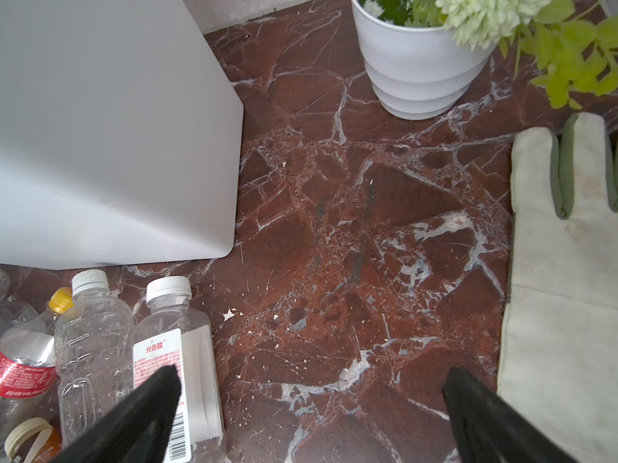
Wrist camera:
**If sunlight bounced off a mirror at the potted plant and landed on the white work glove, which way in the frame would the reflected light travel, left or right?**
Right.

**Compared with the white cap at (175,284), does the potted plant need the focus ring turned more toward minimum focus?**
Yes.

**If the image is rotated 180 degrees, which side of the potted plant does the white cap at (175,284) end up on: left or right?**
Right.

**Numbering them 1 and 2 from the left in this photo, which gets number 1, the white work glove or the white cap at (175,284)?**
The white cap.

